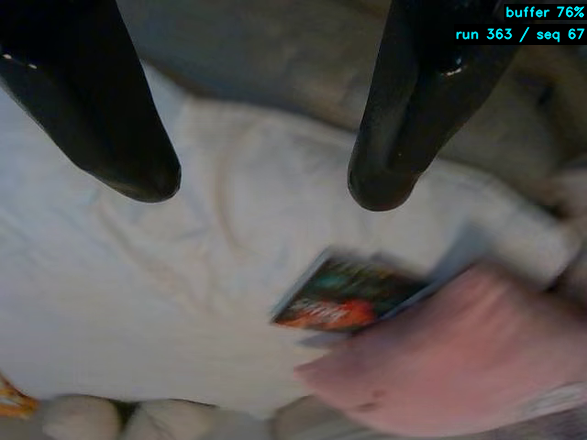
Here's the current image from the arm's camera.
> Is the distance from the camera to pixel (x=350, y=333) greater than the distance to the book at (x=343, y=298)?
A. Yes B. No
A
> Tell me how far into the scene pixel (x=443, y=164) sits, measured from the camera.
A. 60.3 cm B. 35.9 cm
B
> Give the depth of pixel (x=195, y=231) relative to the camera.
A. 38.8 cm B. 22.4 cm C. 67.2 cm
A
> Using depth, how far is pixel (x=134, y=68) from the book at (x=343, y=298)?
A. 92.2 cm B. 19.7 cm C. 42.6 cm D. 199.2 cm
C
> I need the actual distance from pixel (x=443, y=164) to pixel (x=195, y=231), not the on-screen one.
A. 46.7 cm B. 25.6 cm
B
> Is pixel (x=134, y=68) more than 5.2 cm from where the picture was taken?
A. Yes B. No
A
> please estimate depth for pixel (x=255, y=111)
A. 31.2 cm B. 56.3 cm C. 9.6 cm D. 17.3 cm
A
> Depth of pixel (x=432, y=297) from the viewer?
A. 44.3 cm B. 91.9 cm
A
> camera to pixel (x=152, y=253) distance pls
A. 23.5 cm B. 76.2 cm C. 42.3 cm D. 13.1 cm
C
